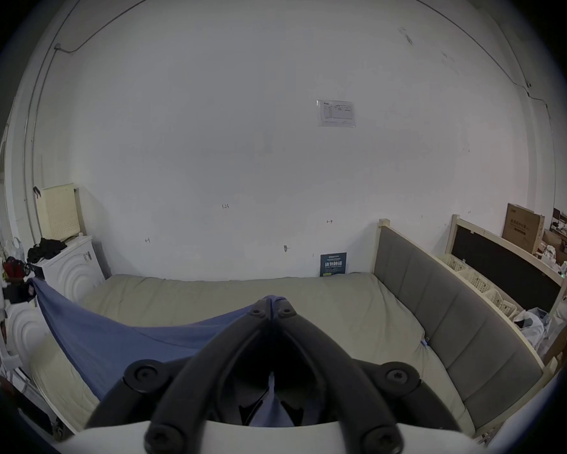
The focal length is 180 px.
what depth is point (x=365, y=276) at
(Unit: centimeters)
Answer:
approximately 103.1 cm
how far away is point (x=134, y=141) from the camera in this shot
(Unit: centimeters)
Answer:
approximately 85.4 cm
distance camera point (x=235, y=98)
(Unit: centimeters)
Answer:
approximately 83.9 cm
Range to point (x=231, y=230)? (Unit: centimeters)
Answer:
approximately 106.5 cm
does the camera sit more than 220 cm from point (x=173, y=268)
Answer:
nope
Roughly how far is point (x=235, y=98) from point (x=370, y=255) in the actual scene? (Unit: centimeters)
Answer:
approximately 130.0 cm
